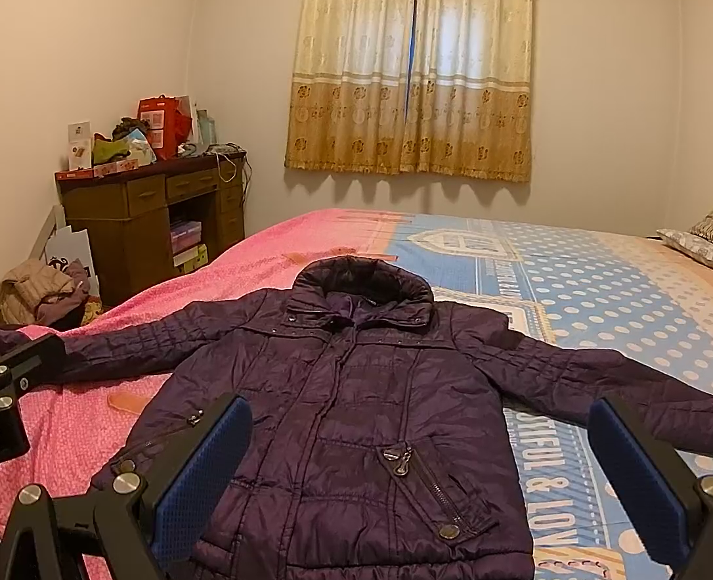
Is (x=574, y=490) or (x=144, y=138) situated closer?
(x=574, y=490)

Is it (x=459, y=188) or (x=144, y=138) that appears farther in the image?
(x=459, y=188)

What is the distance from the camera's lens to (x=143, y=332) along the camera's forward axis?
51.4cm

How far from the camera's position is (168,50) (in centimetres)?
210.6

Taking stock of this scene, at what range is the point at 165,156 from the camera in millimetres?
2047

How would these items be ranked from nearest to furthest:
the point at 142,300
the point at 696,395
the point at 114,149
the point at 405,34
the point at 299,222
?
the point at 696,395, the point at 142,300, the point at 299,222, the point at 114,149, the point at 405,34

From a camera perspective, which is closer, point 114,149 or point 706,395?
point 706,395

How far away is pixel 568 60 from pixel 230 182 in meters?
2.13

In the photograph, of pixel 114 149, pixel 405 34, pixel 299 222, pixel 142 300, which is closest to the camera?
pixel 142 300

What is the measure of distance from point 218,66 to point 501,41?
5.901 ft

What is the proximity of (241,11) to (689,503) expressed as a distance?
292.4 centimetres

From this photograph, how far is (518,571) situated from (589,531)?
9.4cm

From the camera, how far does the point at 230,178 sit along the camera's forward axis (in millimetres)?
2309

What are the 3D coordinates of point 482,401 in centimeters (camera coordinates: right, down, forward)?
(13.6, 12.3, 41.8)

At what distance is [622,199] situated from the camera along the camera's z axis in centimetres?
197.0

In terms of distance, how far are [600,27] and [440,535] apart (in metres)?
2.60

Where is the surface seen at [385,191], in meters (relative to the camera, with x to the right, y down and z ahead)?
(0.161, -0.577, 2.323)

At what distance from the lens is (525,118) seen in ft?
6.32

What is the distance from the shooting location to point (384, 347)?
541 mm

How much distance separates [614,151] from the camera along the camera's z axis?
1893 millimetres

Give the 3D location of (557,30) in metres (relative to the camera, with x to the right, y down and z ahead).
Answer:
(1.100, -1.504, 1.755)

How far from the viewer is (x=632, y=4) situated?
1.55 meters

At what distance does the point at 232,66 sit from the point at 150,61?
56.7cm
